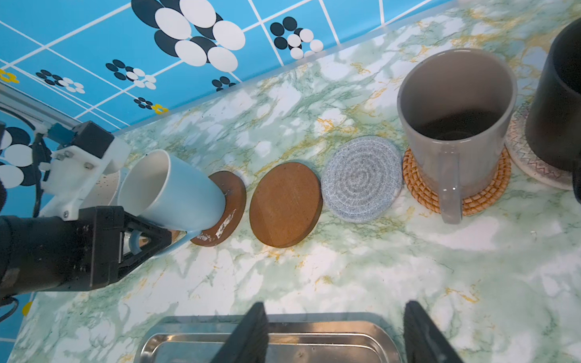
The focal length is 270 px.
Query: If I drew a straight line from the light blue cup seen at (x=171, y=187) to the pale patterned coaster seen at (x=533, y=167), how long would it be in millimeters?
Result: 382 millimeters.
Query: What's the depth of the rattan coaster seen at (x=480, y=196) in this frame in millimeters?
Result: 240 millimeters.
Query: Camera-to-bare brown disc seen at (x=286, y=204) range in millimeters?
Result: 357 millimeters.
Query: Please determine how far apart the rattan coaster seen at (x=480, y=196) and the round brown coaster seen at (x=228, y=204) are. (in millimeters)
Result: 325 millimeters.
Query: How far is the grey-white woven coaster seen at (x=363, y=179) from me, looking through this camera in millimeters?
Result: 314 millimeters.
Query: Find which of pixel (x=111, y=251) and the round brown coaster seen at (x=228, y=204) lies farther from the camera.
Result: The round brown coaster seen at (x=228, y=204).
